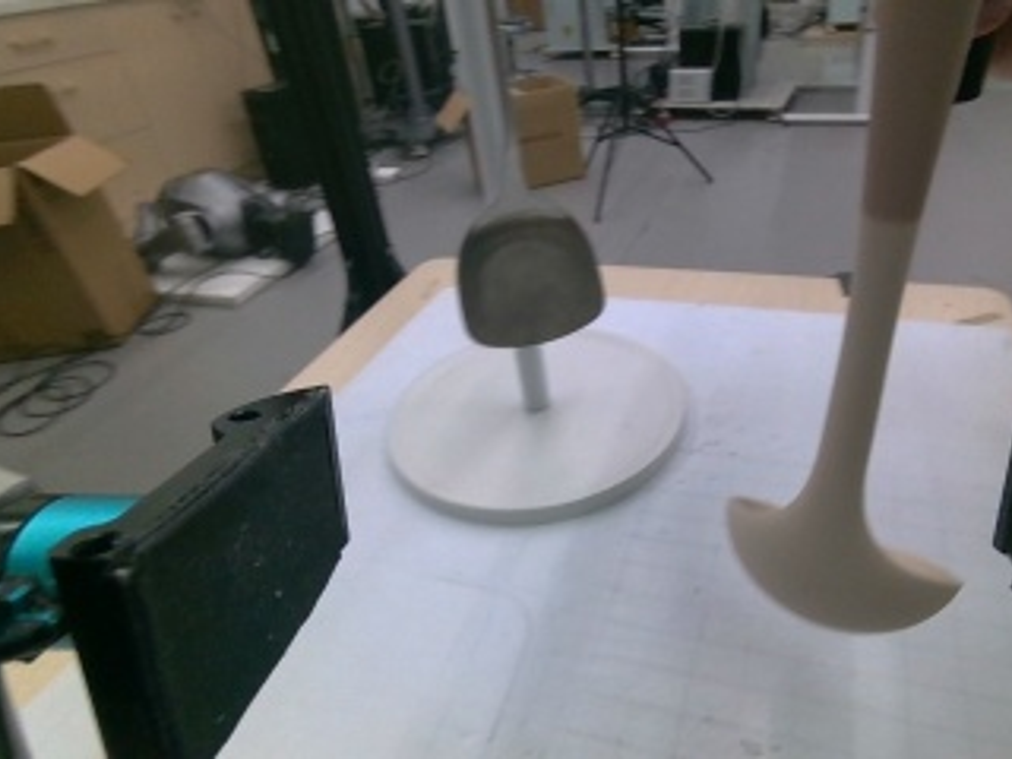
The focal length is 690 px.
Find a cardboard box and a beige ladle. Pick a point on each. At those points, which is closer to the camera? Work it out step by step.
Cardboard box: pixel (39, 283), depth ~ 179.8 cm
Beige ladle: pixel (858, 586), depth ~ 22.7 cm
Depths: 22.7 < 179.8
Closer to the camera: beige ladle
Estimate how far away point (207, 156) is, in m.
2.787
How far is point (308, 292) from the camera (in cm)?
213.3
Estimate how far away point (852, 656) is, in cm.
32.1
